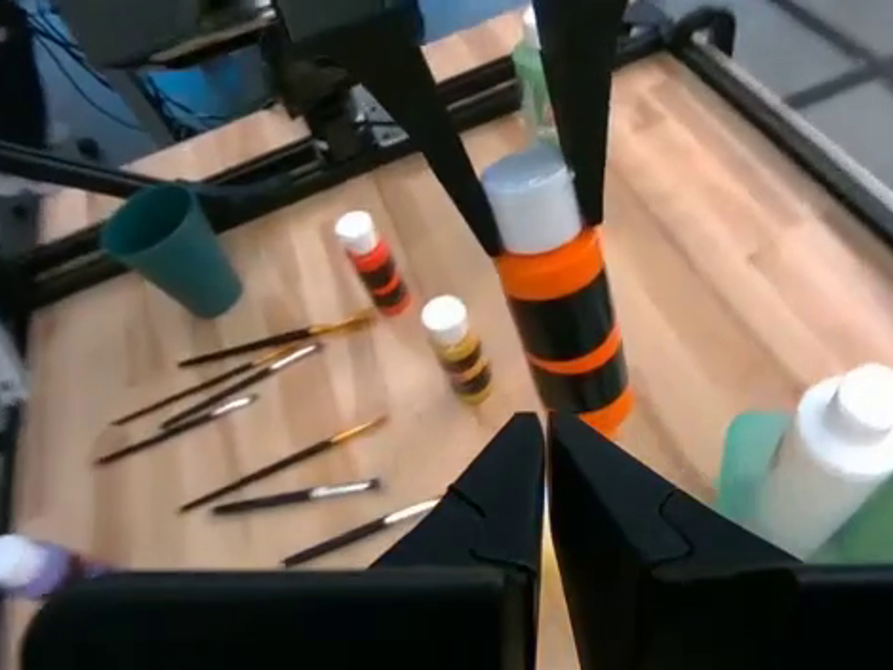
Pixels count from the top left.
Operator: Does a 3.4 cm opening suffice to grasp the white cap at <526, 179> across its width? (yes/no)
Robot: yes
